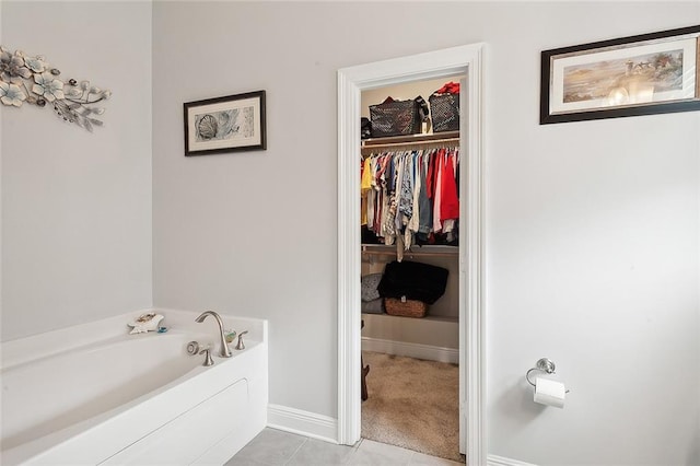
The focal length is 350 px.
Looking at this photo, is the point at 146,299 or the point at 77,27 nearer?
the point at 77,27

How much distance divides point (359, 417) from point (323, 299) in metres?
0.68

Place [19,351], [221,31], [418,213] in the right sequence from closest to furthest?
[19,351] → [221,31] → [418,213]

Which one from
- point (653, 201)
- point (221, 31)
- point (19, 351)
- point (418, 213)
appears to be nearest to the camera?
point (653, 201)

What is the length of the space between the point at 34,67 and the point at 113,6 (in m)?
0.68

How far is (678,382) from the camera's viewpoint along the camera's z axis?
1.38m

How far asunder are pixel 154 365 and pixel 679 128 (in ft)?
9.29

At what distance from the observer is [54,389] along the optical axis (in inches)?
68.4

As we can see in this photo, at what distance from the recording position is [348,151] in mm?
1866

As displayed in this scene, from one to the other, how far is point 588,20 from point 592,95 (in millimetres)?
317

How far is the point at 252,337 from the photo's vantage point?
82.6 inches

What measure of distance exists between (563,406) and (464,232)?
86cm

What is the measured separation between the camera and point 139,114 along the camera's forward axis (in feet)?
7.68

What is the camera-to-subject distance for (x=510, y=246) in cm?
159

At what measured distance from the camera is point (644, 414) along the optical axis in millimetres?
1419

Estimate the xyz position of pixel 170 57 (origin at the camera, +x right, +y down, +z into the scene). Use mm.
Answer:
(-1204, -1174, 2336)

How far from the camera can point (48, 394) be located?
1714mm

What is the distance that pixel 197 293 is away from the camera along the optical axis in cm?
228

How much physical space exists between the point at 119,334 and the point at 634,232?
9.25ft

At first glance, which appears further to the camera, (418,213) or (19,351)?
(418,213)

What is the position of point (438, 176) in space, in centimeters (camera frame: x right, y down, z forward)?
(67, -43, 265)

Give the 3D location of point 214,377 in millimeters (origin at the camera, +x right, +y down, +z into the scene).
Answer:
(-668, 716, 1726)

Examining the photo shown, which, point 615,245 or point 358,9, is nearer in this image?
point 615,245
